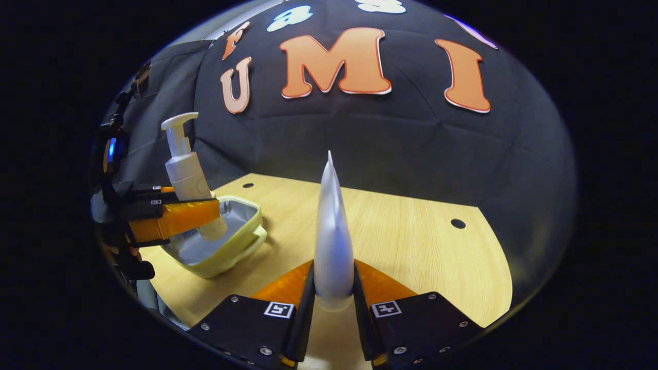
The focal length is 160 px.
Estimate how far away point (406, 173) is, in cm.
49.4
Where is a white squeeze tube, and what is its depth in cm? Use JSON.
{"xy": [334, 255], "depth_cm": 10.3}
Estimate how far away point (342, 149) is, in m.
0.530
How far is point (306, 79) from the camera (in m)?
0.416
